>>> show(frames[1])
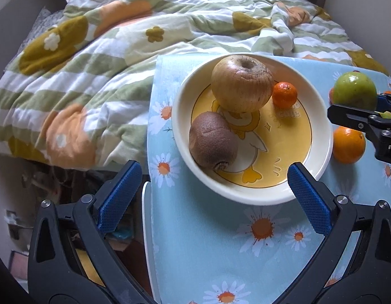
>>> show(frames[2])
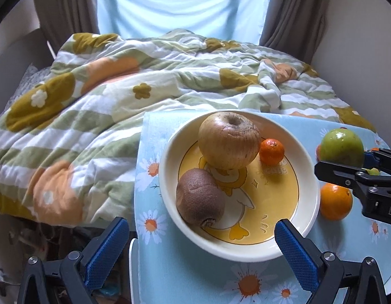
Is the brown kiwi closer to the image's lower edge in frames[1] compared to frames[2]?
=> no
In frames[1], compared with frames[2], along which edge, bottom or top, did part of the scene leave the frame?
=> top
